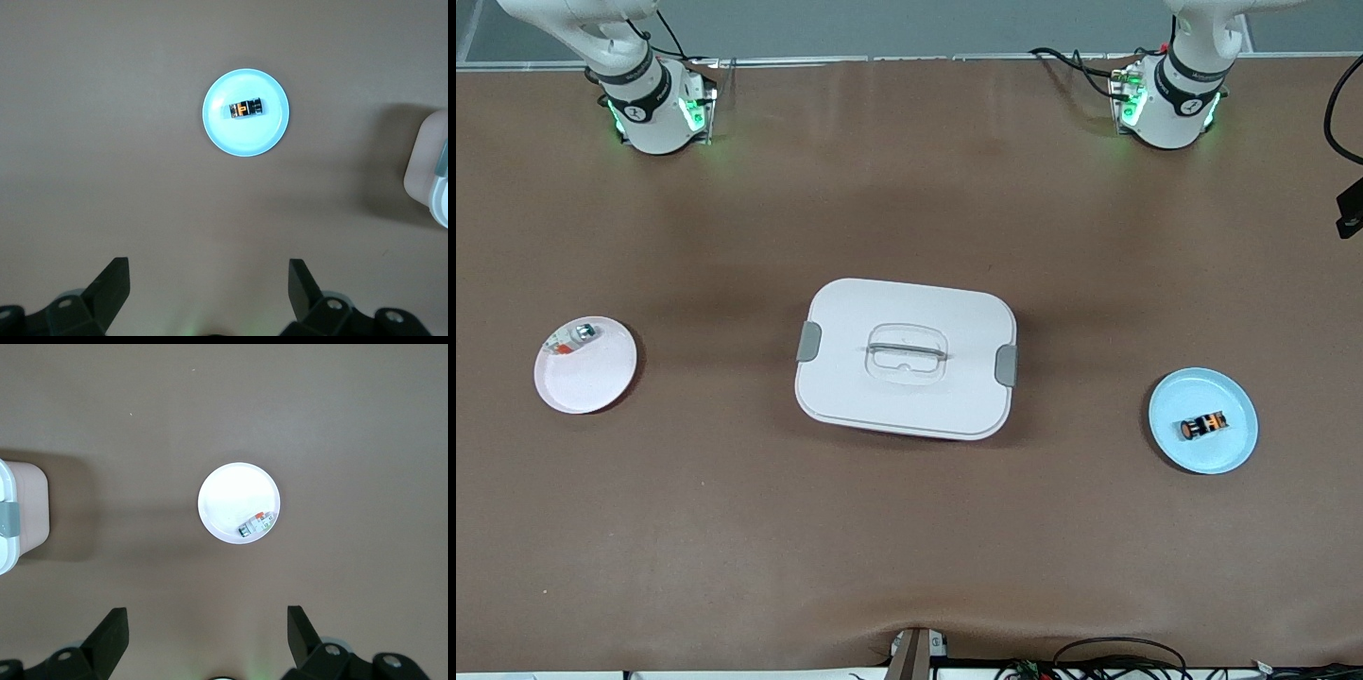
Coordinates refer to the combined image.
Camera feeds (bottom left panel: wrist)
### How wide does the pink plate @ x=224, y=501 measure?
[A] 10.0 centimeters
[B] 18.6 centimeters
B

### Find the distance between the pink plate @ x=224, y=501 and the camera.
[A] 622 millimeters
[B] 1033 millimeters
A

